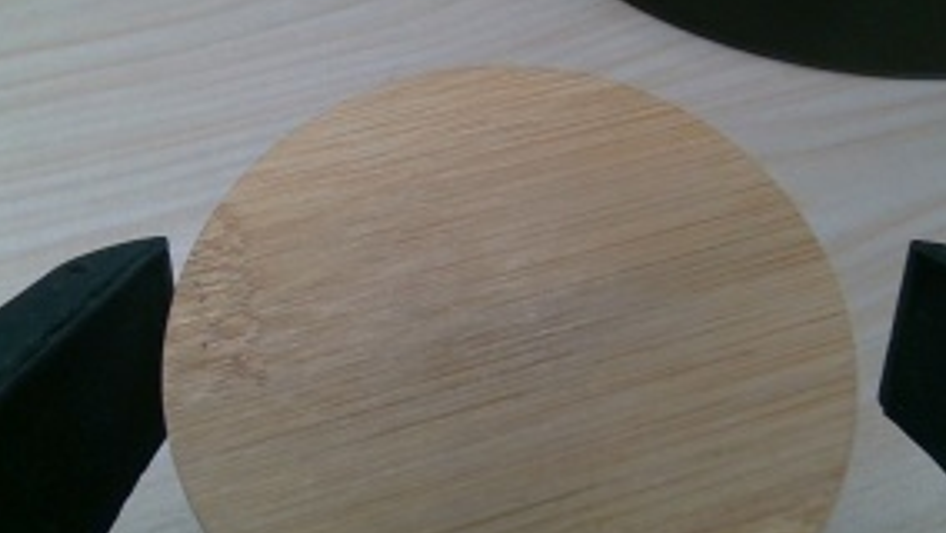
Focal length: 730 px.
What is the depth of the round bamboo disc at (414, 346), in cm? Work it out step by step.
True size ~ 7.0 cm
Edges: (168, 346), (851, 346)
Size in the image = 851 - 168 = 683 px
Depth = focal length * true size / size in the image = 730 * 7.0 / 683 = 7.5 cm
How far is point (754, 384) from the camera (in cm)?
7.0
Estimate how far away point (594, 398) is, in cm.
7.0
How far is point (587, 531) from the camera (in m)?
0.063
